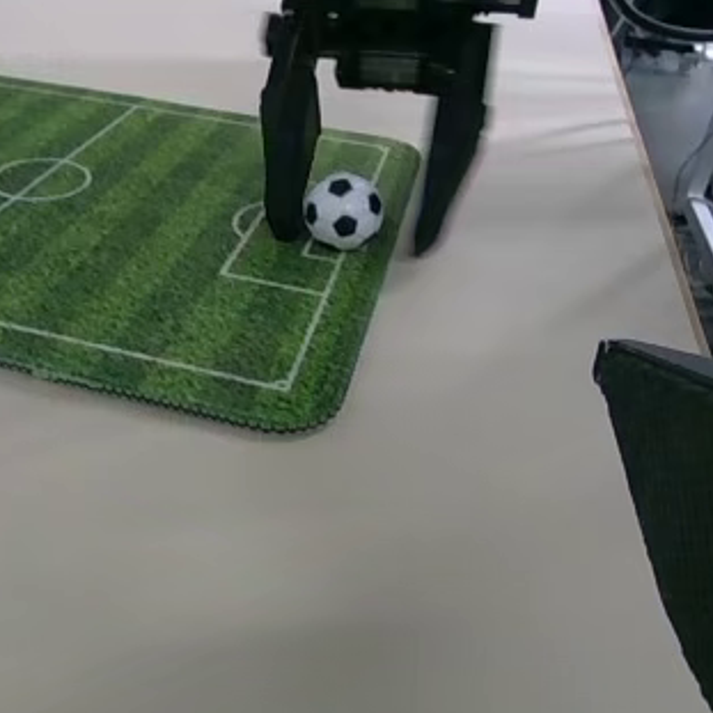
Do you know how wide the soccer ball is? Tell me briefly. For the soccer ball, the width is 24 mm.
